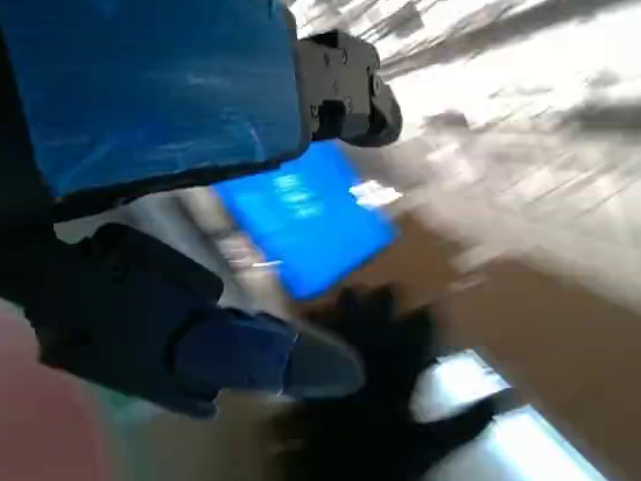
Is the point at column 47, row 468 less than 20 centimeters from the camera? nope
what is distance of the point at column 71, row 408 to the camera 32.6 centimeters
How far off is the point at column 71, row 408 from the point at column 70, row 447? 2.7 centimeters
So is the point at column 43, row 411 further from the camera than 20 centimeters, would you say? yep
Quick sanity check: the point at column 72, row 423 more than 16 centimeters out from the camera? yep
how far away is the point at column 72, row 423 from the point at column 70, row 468 3.0 centimeters
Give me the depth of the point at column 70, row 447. 31.4 centimeters
